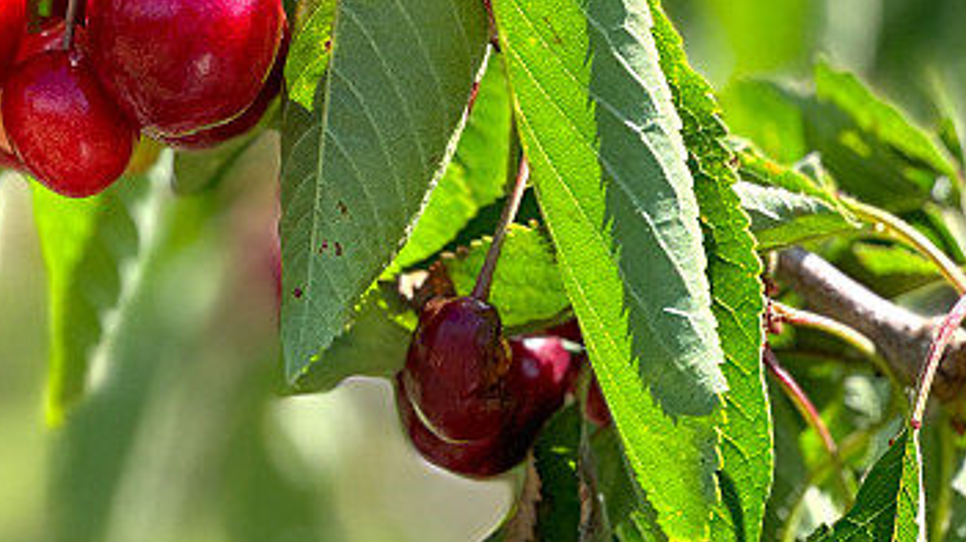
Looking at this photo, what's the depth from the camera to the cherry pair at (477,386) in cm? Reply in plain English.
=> About 40.6 cm.
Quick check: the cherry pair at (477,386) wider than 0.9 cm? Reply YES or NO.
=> YES
